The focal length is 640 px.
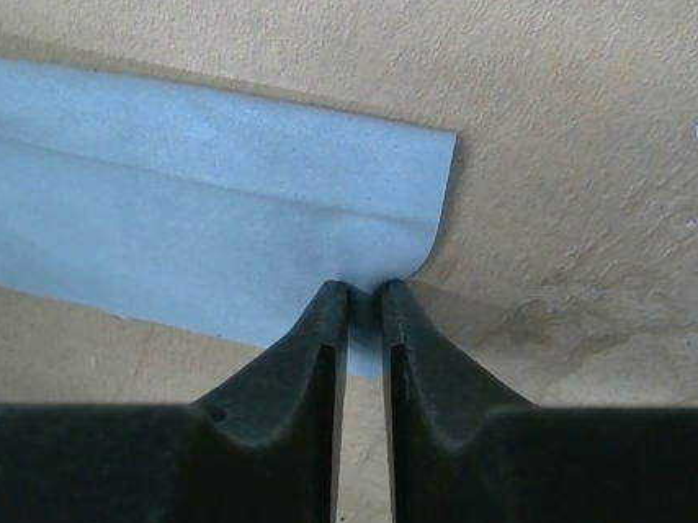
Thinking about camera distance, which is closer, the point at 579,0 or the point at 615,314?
the point at 579,0

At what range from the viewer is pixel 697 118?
120 millimetres

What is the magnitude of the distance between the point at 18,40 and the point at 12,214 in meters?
0.044

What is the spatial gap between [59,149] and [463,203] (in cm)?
9.3

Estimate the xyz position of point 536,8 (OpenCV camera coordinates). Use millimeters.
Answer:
(35, -47, 117)

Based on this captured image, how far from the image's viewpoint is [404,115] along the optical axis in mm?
131

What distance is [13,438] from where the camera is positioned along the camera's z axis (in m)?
0.035

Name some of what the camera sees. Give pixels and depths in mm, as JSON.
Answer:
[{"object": "cloth", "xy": [162, 219], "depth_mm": 154}]

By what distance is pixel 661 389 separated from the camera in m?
0.150

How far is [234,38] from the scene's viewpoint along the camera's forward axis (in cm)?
13.1

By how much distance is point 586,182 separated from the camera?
130mm

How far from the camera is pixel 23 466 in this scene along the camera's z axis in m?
0.034

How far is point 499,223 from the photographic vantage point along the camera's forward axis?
13.9 cm

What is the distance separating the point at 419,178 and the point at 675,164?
5.1 centimetres

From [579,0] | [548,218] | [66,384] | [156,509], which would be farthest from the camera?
[66,384]

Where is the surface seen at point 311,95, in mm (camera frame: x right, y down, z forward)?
(-8, -35, 133)

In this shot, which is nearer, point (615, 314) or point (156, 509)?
point (156, 509)

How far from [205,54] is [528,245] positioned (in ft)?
0.265
